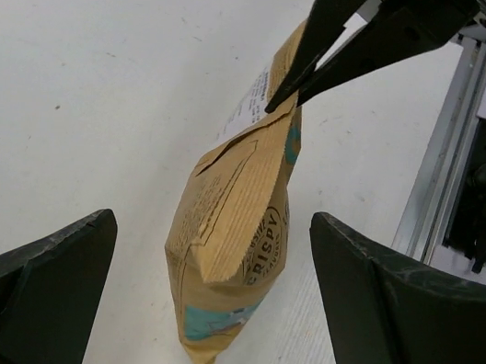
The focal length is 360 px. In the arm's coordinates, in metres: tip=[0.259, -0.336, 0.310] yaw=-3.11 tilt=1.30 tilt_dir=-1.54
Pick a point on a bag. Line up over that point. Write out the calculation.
Bag: at (231, 257)
Where the gripper would land: (211, 227)
Error right in the picture ≈ 0.009 m
Error up in the picture ≈ -0.015 m
Picture right, in the arm's axes = (cos(yaw), sin(yaw)) = (cos(-3.11), sin(-3.11)) = (-1.000, -0.032)
Picture up, in the arm's axes = (-sin(yaw), cos(yaw)) = (0.032, -1.000)
Move = error right · picture right + error up · picture up = 0.009 · (-1.000, -0.032) + (-0.015) · (0.032, -1.000) = (-0.009, 0.015) m
New position = tip + move = (0.259, -0.336) + (-0.009, 0.015) = (0.250, -0.321) m
Distance to move = √((-0.009)² + 0.015²) = 0.017 m
Lined up already (within 0.02 m)? 0.017 < 0.02, so yes
